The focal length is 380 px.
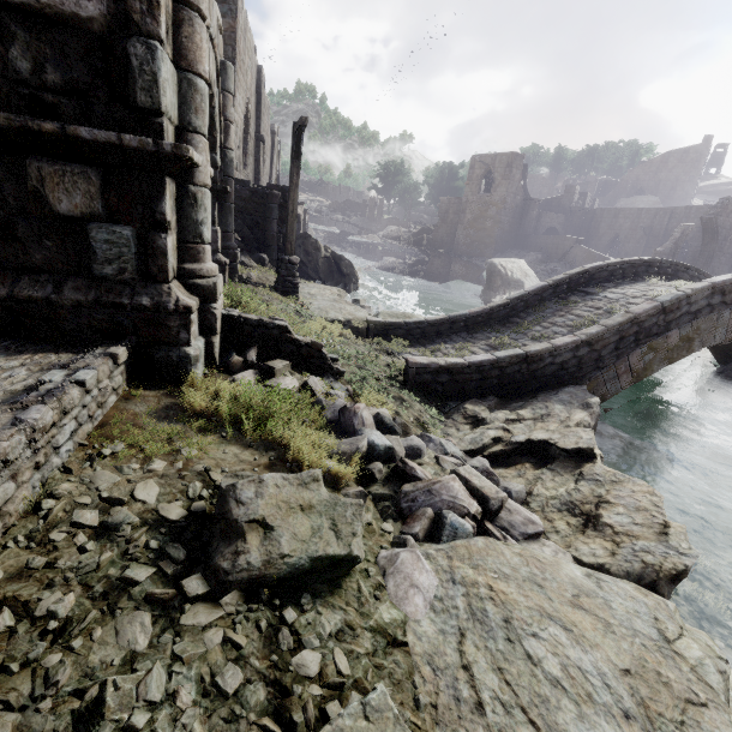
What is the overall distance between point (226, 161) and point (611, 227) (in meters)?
47.7

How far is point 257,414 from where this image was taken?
4.42 m

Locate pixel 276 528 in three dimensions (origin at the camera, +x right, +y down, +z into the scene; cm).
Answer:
(-67, 121, 286)

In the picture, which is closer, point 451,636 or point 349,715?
point 349,715

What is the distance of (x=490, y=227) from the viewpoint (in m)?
44.9

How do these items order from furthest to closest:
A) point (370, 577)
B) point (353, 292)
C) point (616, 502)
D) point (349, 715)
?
point (353, 292)
point (616, 502)
point (370, 577)
point (349, 715)

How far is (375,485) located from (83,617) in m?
2.94

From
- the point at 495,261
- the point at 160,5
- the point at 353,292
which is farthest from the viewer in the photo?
the point at 495,261

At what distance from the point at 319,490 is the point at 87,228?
13.0ft

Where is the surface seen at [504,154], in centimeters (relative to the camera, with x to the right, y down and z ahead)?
(1537, -2356, 4262)

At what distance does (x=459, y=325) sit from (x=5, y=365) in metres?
11.0

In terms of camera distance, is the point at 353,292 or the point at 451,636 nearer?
the point at 451,636

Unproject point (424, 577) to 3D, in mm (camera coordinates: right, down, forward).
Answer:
(499, 1821, 3332)

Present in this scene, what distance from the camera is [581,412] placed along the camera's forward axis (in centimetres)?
771

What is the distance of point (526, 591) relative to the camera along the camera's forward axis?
11.1 feet

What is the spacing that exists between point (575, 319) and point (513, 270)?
2113cm

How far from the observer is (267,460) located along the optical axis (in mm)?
4169

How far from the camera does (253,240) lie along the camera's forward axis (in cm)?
1485

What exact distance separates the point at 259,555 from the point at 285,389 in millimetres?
2955

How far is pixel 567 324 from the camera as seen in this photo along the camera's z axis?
36.5ft

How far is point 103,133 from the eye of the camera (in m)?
3.92

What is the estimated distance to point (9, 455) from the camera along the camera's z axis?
8.33 ft

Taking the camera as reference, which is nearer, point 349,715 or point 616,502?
point 349,715
